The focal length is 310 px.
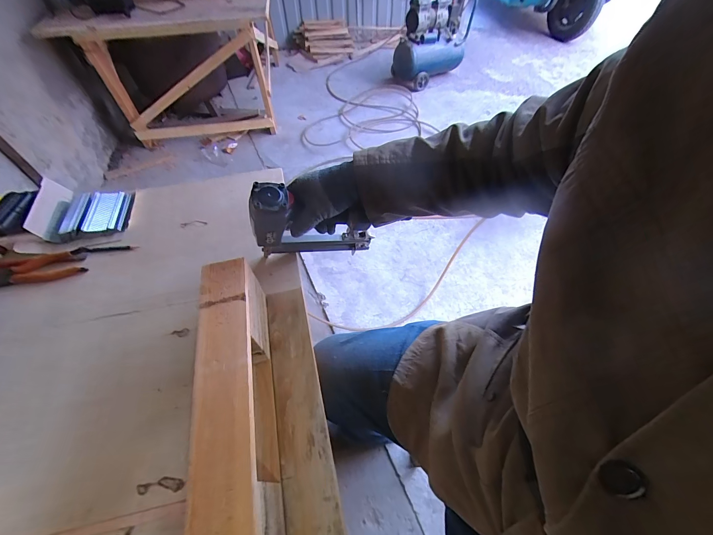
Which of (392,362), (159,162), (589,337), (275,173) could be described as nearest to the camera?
(589,337)

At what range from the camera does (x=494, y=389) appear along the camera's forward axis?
1.166 feet

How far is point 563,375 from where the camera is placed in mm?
203

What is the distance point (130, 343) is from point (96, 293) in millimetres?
137

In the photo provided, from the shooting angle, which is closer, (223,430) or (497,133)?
(223,430)

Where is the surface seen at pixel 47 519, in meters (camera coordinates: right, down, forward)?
(-0.362, 0.295, 0.359)

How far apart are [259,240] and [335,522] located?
38.4cm

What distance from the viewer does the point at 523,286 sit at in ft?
3.83

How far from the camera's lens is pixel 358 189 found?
1.474ft

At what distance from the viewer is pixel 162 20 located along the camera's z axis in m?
1.18

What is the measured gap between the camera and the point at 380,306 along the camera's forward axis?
46.74 inches

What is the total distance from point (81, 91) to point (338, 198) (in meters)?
1.71

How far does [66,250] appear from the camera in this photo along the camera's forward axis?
58.5cm

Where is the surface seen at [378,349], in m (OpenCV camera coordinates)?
(0.038, 0.142, 0.533)

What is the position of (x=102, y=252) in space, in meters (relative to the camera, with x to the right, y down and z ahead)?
(-0.483, -0.028, 0.583)

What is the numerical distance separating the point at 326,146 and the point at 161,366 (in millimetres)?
1330

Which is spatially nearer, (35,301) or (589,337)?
(589,337)

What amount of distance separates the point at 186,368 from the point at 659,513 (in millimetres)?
519

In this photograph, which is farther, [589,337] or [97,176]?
[97,176]

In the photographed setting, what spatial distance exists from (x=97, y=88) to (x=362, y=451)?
74.57 inches

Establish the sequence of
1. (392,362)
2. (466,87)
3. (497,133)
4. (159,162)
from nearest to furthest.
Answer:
1. (497,133)
2. (392,362)
3. (159,162)
4. (466,87)

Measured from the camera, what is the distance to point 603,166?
0.675 feet

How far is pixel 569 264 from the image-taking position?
0.712ft
